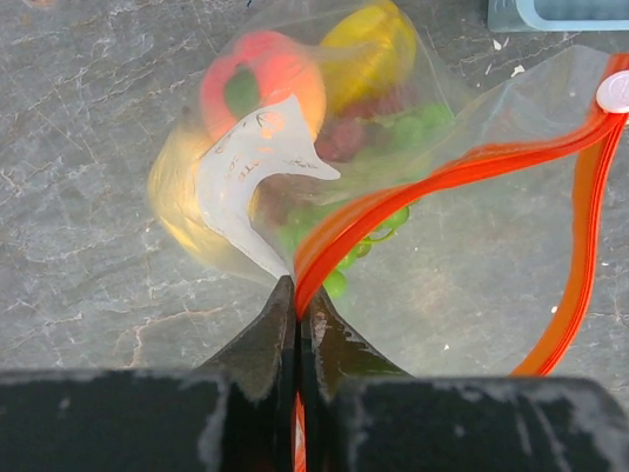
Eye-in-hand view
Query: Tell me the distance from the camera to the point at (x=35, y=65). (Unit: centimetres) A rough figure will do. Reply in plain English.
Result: The point at (x=35, y=65) lies at roughly 33 cm from the camera.
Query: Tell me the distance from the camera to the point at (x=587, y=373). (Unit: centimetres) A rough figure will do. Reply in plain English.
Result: The point at (x=587, y=373) lies at roughly 42 cm from the camera.
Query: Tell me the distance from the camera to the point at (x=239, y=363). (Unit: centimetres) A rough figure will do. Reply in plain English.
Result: The point at (x=239, y=363) lies at roughly 8 cm from the camera.
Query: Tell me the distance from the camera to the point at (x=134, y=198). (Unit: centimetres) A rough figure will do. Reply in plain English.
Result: The point at (x=134, y=198) lies at roughly 36 cm from the camera.
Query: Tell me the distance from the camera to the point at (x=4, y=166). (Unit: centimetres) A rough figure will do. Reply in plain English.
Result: The point at (x=4, y=166) lies at roughly 35 cm from the camera.
